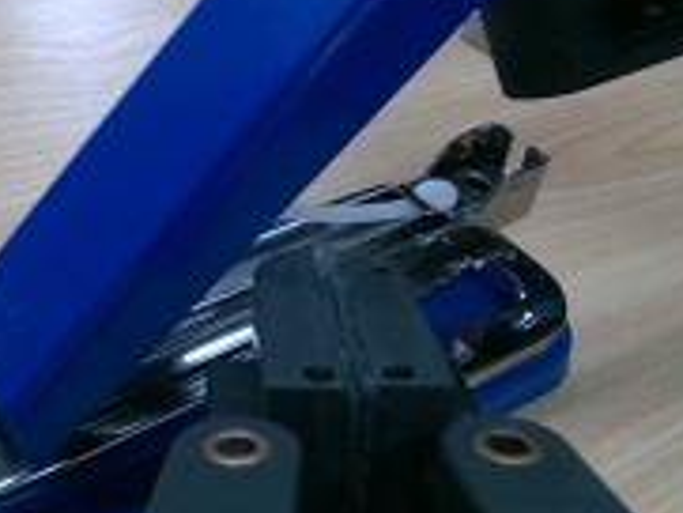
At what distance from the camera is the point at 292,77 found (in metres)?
0.101

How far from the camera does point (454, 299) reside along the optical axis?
0.159m

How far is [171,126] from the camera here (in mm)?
105

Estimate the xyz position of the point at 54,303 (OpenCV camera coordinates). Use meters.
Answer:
(-0.039, 0.006, 0.107)

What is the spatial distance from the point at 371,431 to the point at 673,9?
0.084m

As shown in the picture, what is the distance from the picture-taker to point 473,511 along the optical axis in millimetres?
64

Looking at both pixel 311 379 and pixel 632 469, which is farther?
pixel 632 469

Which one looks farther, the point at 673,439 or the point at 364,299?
the point at 673,439

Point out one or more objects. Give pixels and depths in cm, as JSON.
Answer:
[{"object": "metal staple rail", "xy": [416, 224], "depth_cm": 15.2}]

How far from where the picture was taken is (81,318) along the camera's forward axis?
0.104 m

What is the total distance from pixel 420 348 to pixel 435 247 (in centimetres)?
7.7

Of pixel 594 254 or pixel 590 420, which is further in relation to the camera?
pixel 594 254

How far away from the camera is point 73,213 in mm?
109

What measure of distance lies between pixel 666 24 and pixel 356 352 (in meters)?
0.077

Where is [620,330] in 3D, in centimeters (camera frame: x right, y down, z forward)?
(6.1, 1.7, 19.2)

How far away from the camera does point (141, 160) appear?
0.106m

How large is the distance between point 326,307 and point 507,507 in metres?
0.033

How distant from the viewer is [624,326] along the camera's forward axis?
19.3cm
